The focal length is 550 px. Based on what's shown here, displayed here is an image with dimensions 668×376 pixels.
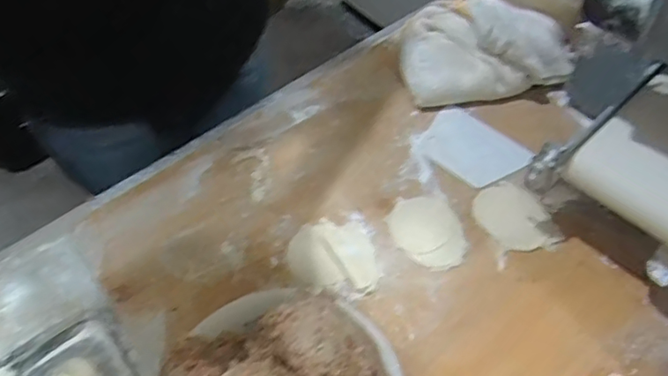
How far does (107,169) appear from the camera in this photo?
736 mm

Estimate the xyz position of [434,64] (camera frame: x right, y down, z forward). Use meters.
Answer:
(0.128, -0.156, 0.696)

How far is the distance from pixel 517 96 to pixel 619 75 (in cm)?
11.8

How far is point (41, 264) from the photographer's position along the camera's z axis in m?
0.623

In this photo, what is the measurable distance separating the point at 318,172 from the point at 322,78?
182 mm

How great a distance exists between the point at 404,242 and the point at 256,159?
0.210 m

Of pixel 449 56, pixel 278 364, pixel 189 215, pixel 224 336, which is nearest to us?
pixel 278 364

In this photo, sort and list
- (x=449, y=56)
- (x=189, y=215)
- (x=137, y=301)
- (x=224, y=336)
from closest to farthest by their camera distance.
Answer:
(x=224, y=336) → (x=137, y=301) → (x=189, y=215) → (x=449, y=56)

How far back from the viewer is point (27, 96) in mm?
664

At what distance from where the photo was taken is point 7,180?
167.1cm

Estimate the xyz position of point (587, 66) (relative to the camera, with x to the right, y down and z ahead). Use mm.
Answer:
(294, -140, 637)

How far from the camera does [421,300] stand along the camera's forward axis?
0.546 meters

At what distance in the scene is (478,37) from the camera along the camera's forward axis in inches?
26.18

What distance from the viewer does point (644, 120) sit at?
1.937 ft

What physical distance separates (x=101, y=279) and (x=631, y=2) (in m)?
0.569

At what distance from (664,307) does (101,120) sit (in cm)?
66.6

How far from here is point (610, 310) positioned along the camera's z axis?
531mm

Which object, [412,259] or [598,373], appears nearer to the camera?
[598,373]

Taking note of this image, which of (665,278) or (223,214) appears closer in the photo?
(665,278)

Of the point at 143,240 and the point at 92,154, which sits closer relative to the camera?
the point at 143,240

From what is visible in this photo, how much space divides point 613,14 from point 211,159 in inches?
17.74

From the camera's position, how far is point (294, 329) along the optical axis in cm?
40.1

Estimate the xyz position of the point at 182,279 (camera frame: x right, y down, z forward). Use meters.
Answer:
(-0.157, 0.095, 0.569)
